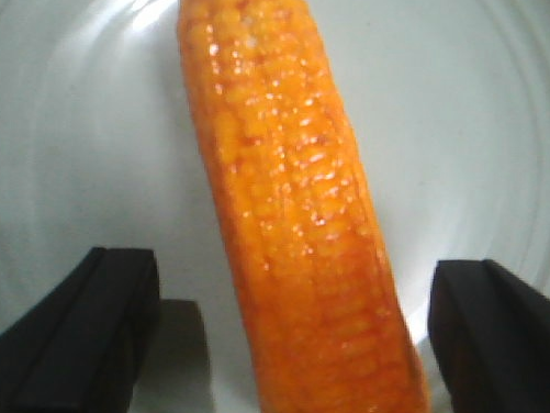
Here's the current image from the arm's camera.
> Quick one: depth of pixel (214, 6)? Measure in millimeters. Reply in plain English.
Relative to the camera, pixel (214, 6) sits at a depth of 116 mm.
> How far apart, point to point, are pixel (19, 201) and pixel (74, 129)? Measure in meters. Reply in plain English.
Pixel (19, 201) and pixel (74, 129) are 0.023 m apart.
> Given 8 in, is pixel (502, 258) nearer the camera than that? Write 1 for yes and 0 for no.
1
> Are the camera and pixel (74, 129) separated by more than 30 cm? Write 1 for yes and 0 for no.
0
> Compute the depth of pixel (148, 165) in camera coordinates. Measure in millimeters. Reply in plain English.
In camera coordinates, pixel (148, 165) has a depth of 150 mm.
